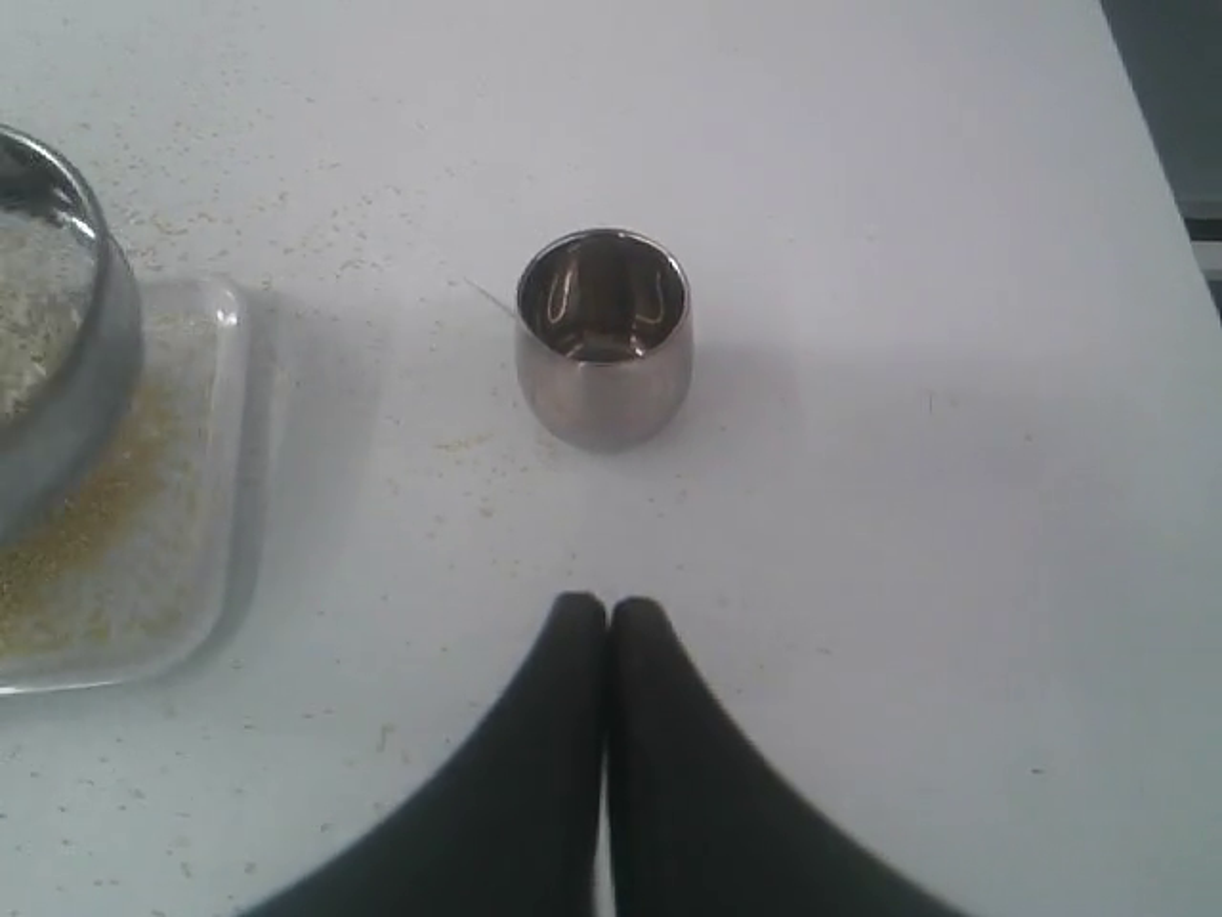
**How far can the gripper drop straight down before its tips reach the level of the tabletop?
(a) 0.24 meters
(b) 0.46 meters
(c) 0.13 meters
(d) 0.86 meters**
a

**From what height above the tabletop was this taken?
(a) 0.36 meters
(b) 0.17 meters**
a

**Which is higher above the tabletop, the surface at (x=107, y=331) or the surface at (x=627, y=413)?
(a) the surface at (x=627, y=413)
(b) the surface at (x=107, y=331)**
b

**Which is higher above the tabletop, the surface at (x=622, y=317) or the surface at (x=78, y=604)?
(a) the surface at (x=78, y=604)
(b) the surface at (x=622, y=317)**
b

